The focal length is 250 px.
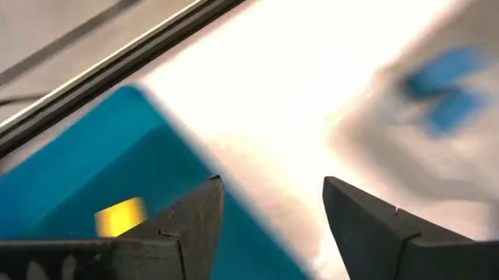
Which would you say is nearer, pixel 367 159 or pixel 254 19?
pixel 367 159

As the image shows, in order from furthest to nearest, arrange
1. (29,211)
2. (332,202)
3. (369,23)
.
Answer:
(369,23)
(29,211)
(332,202)

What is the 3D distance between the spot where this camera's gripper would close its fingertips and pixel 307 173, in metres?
0.16

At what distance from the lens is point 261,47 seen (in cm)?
31.5

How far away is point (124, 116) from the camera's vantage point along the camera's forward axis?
28.3 cm

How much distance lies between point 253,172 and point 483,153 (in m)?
0.25

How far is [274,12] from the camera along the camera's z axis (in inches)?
13.08

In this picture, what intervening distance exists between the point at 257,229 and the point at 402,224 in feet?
0.66

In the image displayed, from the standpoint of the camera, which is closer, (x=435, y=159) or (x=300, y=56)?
(x=435, y=159)

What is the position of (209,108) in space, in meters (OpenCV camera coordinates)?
(-0.048, -0.039, 0.291)

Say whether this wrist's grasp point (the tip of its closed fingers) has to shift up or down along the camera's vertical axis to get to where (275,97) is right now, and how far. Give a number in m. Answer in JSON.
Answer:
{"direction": "up", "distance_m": 0.071}

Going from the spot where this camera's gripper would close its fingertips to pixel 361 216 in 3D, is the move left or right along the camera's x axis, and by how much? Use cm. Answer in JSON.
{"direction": "right", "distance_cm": 2.3}

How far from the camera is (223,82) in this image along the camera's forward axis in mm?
301

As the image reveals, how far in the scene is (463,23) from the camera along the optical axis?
0.29 m

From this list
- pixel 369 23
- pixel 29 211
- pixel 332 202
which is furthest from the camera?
pixel 369 23

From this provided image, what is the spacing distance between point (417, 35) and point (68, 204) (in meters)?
0.45

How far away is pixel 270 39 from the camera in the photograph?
319mm

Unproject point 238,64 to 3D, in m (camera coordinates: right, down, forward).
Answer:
(-0.016, -0.095, 0.308)

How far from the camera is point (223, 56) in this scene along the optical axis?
1.025 ft

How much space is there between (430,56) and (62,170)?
435 millimetres

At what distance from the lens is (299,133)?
28.0 cm

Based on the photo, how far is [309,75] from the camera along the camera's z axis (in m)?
0.30

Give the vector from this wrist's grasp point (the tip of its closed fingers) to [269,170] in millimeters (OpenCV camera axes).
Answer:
(8, 11, 158)

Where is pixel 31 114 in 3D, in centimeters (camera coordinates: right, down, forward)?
(-25.7, -3.2, 29.2)

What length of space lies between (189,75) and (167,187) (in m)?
0.14

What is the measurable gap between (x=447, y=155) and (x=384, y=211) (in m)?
0.26

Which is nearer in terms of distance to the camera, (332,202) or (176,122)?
(332,202)
